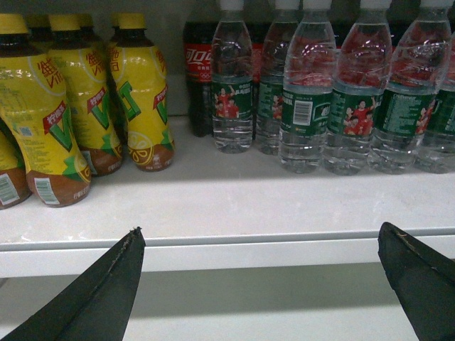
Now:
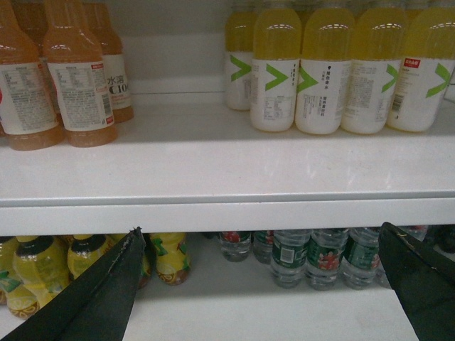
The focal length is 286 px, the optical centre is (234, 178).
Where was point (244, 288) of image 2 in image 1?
[246, 173]
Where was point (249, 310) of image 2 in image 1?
[253, 192]
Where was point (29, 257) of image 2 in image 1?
out of view
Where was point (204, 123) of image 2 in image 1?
out of view
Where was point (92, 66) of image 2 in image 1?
out of view
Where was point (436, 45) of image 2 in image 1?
out of view
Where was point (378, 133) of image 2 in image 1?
out of view
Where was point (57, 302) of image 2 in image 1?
on the gripper
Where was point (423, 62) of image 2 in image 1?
out of view
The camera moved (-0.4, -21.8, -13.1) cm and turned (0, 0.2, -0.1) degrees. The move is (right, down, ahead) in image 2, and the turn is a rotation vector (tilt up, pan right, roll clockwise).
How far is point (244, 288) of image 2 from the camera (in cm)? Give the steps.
Same point in image 1: (246, 173)
Lens distortion: small
Without the rotation = (246, 173) rotated by (0, -0.2, 0.1) degrees = (245, 173)
Shift in y = 173 - 288 = -115 px
Pixels from centre = 173 - 178 = -5 px
Depth = (focal length * move down - pixels from centre * move ahead) / shift = (286 * (-21.8) - (-5) * (-13.1)) / (-115) = (-6234.8 - 65.5) / (-115) = -6300.3 / (-115) = 54.8 cm
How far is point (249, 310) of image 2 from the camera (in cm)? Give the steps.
Same point in image 1: (253, 192)
Lens distortion: small
Without the rotation = (253, 192) rotated by (0, -0.2, 0.1) degrees = (252, 192)
Shift in y = 192 - 310 = -118 px
Pixels from centre = 192 - 178 = 14 px
Depth = (focal length * move down - pixels from centre * move ahead) / shift = (286 * (-21.8) - 14 * (-13.1)) / (-118) = (-6234.8 - (-183.4)) / (-118) = -6051.4 / (-118) = 51.3 cm
